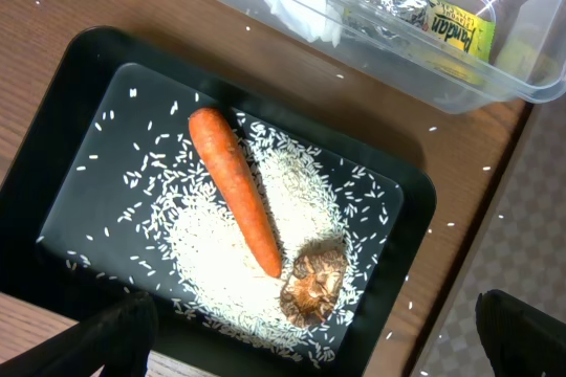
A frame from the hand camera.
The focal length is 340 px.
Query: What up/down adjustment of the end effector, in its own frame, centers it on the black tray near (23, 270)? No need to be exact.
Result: Down by 3 inches
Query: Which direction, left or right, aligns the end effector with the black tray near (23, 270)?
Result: Left
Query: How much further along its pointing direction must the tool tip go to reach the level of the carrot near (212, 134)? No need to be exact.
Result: 6 inches
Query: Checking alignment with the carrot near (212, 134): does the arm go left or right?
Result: Left
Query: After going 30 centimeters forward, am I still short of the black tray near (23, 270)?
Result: No
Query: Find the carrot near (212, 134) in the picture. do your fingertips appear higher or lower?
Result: Lower
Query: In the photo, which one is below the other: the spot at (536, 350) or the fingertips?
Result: The spot at (536, 350)
